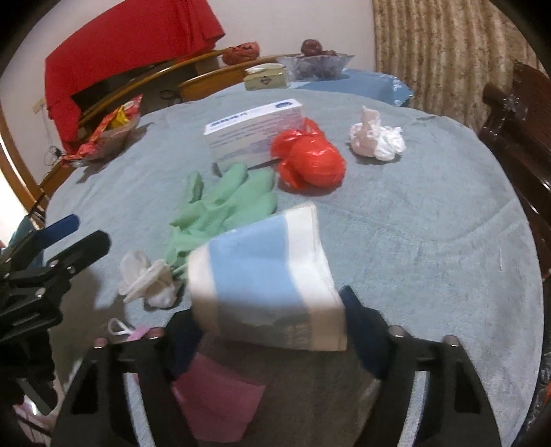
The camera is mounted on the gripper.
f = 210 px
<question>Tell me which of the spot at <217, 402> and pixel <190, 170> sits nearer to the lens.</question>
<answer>spot at <217, 402></answer>
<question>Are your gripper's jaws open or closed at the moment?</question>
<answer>Partly open, around a cup</answer>
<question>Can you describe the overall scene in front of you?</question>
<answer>I'm looking at a round table with a grey covering, with crumpled white, green, red and pink items and a small white box scattered on it. A blue-and-white cup lies on its side near my black gripper. Behind the table are wooden furniture, a red cloth and a patterned curtain.</answer>
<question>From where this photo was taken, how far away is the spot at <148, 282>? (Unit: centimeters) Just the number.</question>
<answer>10.7</answer>
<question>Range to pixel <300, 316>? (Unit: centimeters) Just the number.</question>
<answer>9.1</answer>
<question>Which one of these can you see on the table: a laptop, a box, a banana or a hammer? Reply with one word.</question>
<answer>Box</answer>
